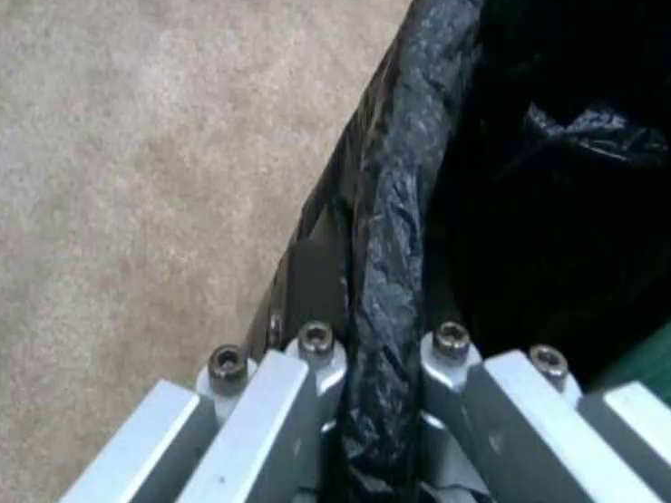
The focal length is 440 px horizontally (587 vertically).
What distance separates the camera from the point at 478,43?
5.00 inches

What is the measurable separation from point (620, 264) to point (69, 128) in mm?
500

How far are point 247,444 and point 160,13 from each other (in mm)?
630

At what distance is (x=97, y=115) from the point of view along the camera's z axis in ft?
1.577

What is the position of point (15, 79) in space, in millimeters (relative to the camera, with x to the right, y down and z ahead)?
(-348, -141, 456)

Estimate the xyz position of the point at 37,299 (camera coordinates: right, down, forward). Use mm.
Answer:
(-263, 32, 376)

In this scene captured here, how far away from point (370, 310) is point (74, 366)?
1.185ft

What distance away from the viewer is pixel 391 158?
4.19 inches

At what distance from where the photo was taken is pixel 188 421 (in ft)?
0.254

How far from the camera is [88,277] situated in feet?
1.320

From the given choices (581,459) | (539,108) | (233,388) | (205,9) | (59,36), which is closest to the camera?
(581,459)

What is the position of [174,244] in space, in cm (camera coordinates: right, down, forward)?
(-16.9, -0.6, 45.5)

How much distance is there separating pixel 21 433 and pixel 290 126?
40.3 cm

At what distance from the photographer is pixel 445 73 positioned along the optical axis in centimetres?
11.6

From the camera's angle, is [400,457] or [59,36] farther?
[59,36]

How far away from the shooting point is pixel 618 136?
196 mm

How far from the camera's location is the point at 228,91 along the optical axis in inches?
22.87

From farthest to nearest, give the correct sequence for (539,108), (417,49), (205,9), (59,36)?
1. (205,9)
2. (59,36)
3. (539,108)
4. (417,49)

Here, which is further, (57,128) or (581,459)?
(57,128)

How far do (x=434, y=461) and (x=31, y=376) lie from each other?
1.226 ft

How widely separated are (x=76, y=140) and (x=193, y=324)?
0.202 meters

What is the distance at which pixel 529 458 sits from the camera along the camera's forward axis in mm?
72

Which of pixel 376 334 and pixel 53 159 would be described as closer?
pixel 376 334
